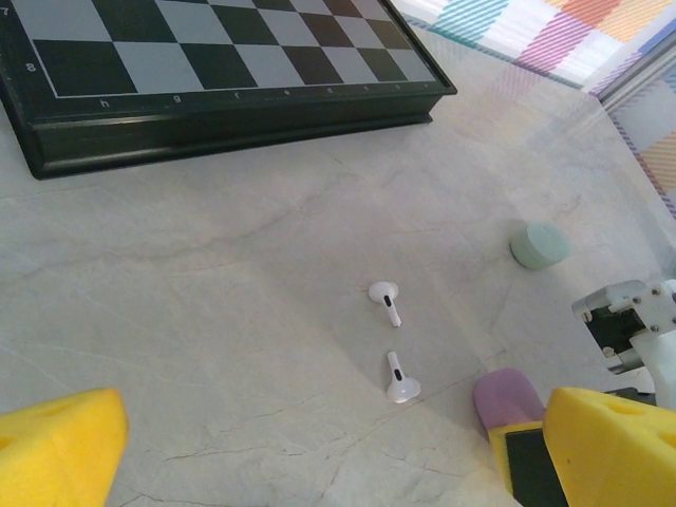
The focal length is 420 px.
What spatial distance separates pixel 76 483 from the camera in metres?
0.073

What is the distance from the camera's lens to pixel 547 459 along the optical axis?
0.218m

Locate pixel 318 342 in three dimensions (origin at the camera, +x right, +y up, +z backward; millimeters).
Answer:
(-8, -54, -255)

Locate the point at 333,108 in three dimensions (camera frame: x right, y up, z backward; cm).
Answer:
(0.1, 11.3, -31.9)

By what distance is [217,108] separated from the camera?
0.253 metres

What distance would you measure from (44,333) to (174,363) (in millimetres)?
60

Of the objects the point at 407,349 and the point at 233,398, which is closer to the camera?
the point at 233,398

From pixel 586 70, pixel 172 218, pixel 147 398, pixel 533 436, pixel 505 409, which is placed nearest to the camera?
pixel 147 398

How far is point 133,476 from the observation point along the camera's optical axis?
182mm

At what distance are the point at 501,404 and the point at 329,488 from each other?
5.09 inches

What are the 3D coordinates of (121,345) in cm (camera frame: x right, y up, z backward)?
(-10.4, -4.5, -20.5)

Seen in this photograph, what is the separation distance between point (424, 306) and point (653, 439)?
0.798 ft

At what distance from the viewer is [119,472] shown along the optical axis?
180mm

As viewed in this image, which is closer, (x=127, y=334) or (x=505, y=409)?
(x=127, y=334)

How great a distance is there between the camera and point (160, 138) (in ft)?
0.829

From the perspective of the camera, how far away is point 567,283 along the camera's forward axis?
1.342 feet

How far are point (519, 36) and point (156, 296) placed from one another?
2.146 feet

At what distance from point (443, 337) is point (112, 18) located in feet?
0.984

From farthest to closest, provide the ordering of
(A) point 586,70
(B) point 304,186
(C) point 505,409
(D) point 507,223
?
1. (A) point 586,70
2. (D) point 507,223
3. (B) point 304,186
4. (C) point 505,409

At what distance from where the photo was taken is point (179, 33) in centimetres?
26.9

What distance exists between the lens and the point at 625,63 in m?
0.726

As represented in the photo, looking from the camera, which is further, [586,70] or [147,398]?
[586,70]

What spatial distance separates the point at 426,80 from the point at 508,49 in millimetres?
348
